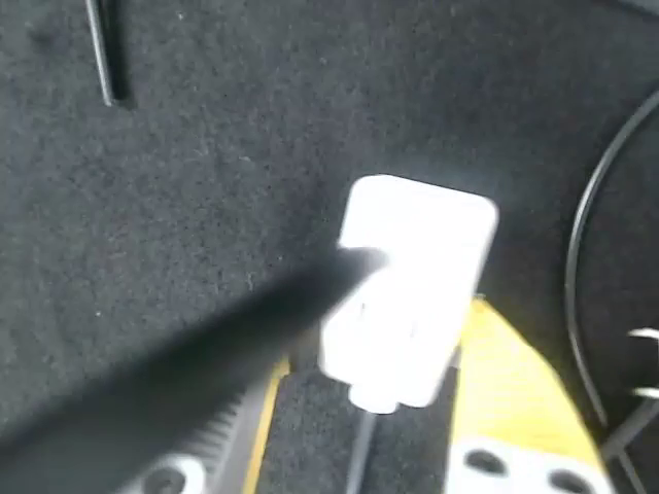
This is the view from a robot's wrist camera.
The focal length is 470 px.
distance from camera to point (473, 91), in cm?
I'd say 12 centimetres.
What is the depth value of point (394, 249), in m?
0.09 metres.
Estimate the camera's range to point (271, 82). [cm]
Somewhere near 12 centimetres.
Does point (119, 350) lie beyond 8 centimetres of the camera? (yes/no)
Yes.
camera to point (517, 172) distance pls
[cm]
Maybe 12 centimetres.
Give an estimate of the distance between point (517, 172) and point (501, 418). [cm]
Looks like 6 centimetres.
